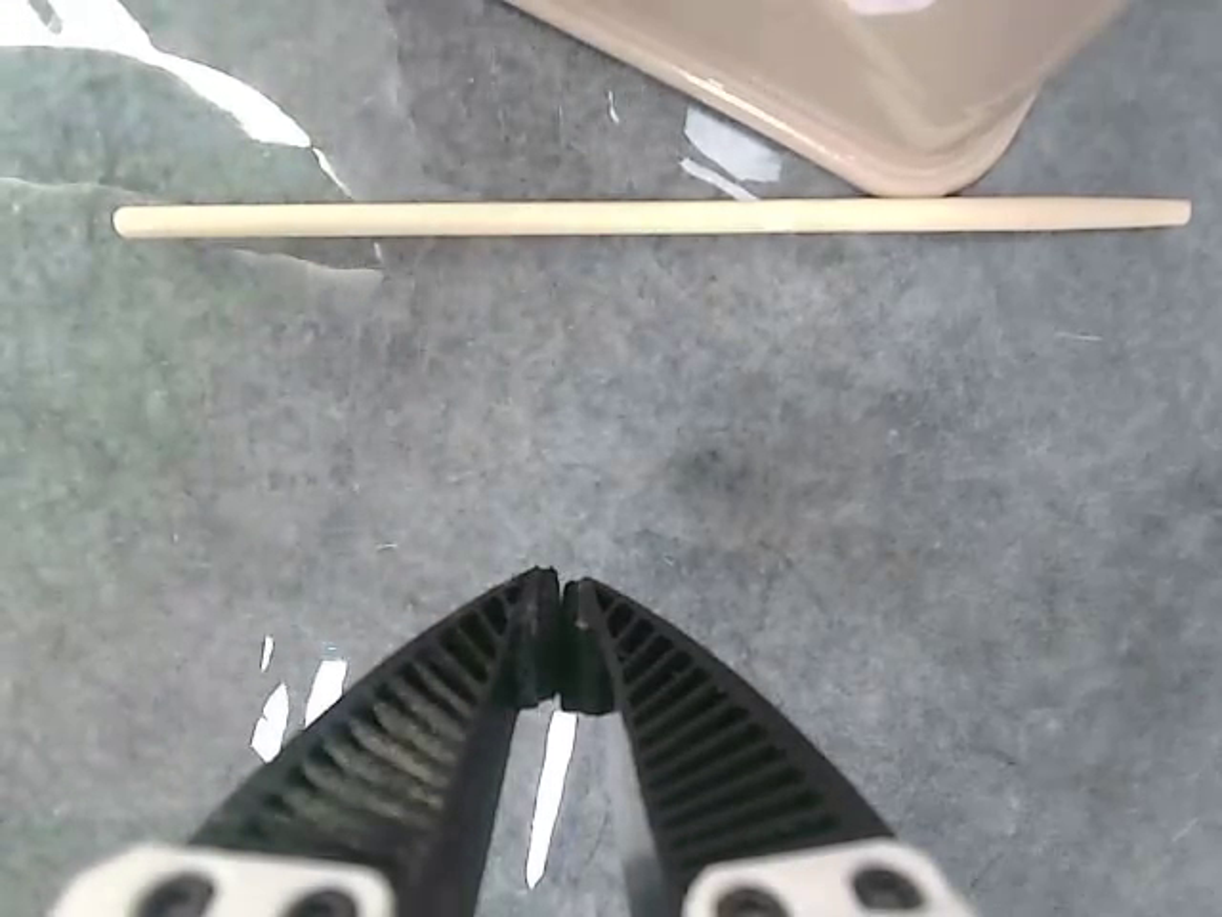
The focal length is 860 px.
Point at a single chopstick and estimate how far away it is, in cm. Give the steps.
Position in the image: (650, 218)
Opposite edges: (113, 223), (1190, 213)
Size in the image = √((1190 − 113)² + (223 − 213)²) = 1077 px
Actual size ≈ 19.9 cm
Distance = focal length × actual size ÷ size in the image = 860 × 19.9 ÷ 1077 = 15.9 cm
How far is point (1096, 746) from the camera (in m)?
0.154
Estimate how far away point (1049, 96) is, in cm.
15.4
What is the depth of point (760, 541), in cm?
16.0
